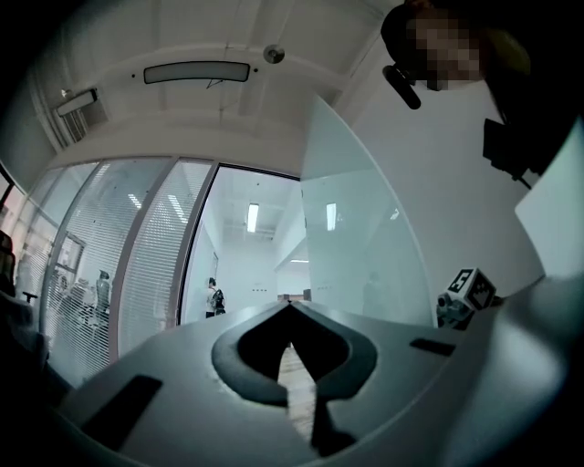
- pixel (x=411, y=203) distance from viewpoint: 603 millimetres
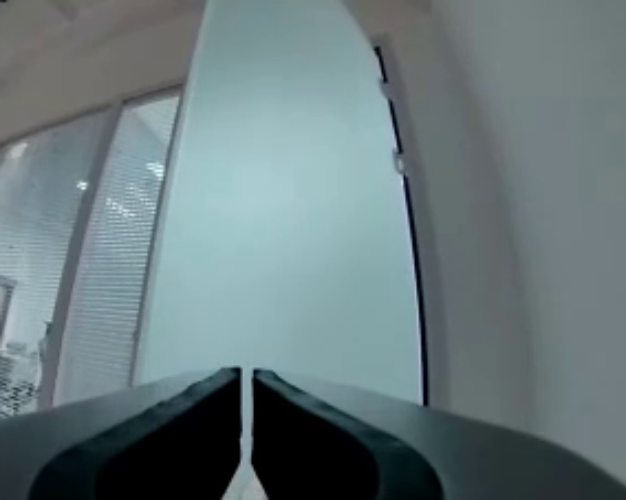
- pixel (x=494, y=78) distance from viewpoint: 873 millimetres
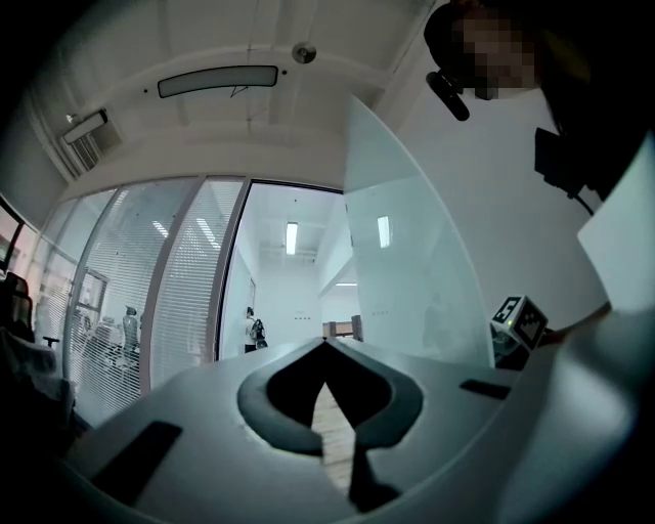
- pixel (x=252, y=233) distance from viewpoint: 3389 millimetres
